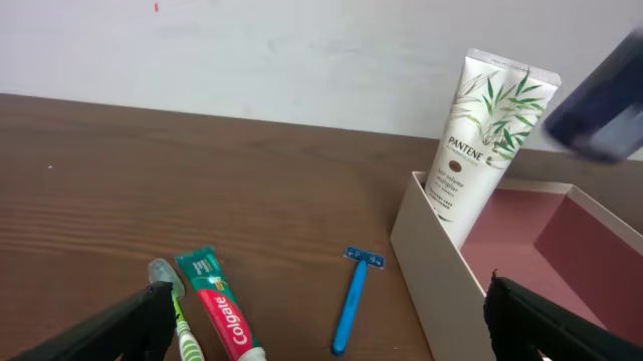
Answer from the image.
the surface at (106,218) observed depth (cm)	33
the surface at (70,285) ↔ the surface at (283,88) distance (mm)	417
